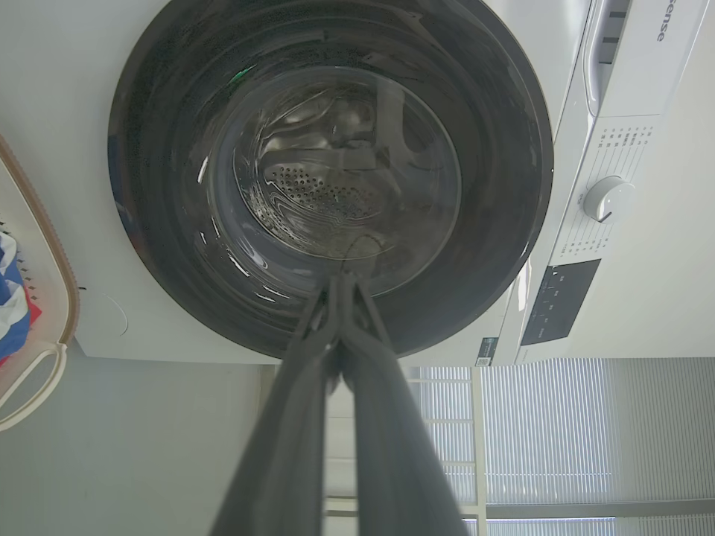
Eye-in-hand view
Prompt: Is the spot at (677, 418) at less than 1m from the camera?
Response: no

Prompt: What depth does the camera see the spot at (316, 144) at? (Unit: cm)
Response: 45.6cm, roughly.

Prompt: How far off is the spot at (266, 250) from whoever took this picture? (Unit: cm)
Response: The camera is 52.7cm from the spot at (266, 250).

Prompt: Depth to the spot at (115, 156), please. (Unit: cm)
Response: I'd say 38.9cm.

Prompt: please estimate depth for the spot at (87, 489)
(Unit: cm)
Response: Its depth is about 67.8cm.

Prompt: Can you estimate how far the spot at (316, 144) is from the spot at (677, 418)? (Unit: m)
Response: Best guess: 2.236m.

